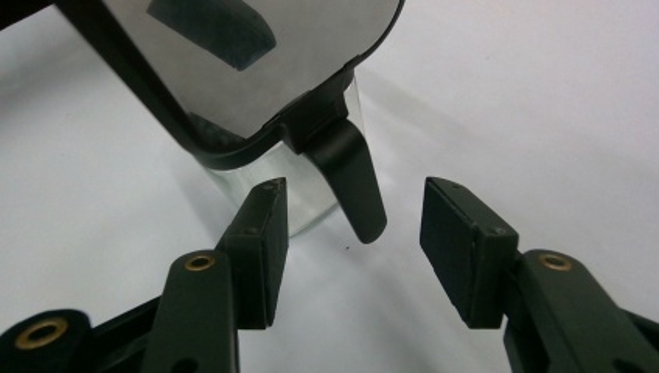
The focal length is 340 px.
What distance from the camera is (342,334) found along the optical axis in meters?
0.146

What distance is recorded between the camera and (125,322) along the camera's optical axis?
2.42 inches

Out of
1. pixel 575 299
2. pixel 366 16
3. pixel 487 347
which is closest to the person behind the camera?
pixel 575 299

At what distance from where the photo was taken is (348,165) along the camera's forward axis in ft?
0.361

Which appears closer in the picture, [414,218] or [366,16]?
[366,16]

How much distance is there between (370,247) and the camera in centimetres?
16.5

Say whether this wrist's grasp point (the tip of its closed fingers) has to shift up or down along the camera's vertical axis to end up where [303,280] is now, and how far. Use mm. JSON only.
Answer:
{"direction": "down", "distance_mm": 39}

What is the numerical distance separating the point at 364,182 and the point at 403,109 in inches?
4.15

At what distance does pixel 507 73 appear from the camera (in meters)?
0.208

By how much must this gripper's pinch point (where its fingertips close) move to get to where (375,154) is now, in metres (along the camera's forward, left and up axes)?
(0.082, -0.018, 0.025)

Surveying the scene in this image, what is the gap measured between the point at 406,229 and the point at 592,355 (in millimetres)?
119

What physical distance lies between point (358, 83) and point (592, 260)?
0.163 metres

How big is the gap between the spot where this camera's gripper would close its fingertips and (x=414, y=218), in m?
0.066

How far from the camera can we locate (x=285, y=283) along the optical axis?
164mm

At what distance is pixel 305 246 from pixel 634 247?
0.144 meters

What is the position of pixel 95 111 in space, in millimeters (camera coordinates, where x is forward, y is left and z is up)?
(276, 192, 62)

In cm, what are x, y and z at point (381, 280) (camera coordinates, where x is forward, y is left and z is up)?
(15.5, -2.4, -4.3)

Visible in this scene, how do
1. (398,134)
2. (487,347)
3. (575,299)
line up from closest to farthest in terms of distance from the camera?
(575,299), (487,347), (398,134)

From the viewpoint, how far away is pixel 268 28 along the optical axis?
0.237ft

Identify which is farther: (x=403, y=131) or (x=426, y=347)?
(x=403, y=131)

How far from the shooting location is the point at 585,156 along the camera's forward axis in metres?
0.168

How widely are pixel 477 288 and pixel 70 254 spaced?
0.227m

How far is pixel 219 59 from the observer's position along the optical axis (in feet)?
0.229

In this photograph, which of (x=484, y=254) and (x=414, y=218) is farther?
(x=414, y=218)

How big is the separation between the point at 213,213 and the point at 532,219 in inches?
6.52

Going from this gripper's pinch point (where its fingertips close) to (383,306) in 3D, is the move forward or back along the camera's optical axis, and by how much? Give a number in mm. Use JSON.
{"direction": "forward", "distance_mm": 36}

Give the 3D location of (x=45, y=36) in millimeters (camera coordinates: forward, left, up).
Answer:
(372, 314, 166)
